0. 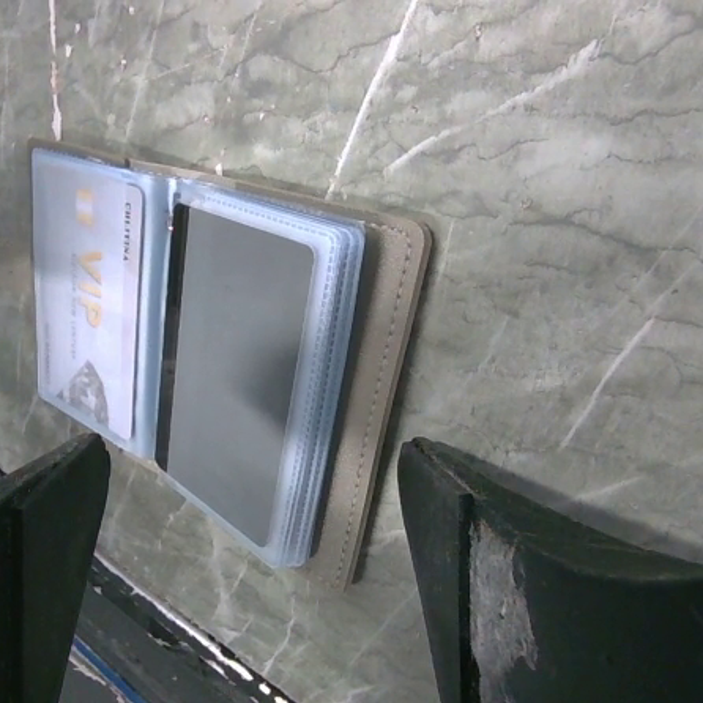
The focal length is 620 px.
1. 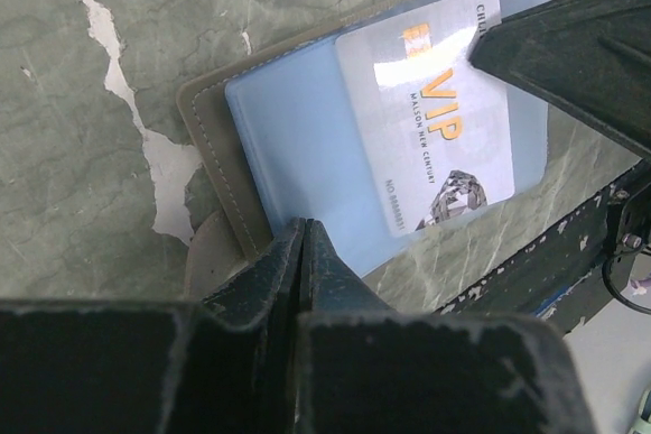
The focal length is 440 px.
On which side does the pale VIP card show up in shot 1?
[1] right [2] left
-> [1]
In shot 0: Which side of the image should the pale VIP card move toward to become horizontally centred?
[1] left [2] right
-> [2]
